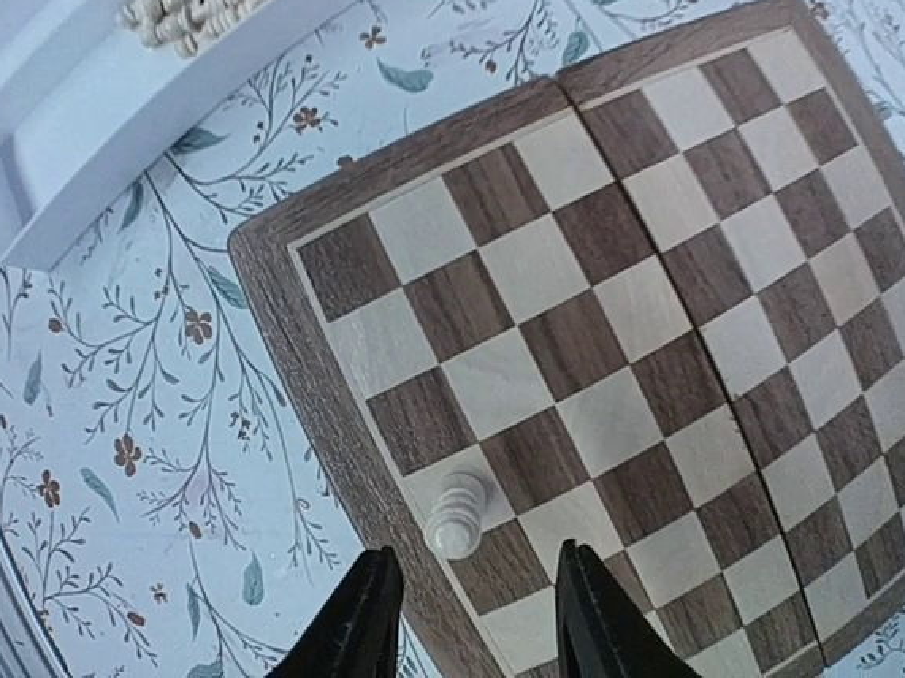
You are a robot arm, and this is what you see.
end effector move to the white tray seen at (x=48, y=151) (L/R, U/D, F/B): 0.233 meters to the left / 0.061 meters up / 0.180 meters forward.
